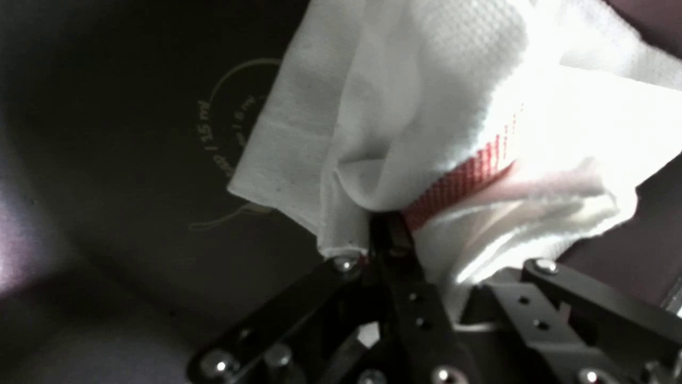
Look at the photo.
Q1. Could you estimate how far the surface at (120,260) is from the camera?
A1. Approx. 19.8 centimeters

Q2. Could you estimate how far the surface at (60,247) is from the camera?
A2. Approx. 19.8 centimeters

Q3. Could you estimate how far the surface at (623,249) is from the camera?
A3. Approx. 19.7 centimeters

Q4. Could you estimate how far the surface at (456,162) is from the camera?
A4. Approx. 11.7 centimeters

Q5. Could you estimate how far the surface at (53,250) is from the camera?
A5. Approx. 19.8 centimeters

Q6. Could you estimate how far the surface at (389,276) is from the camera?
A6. Approx. 11.4 centimeters

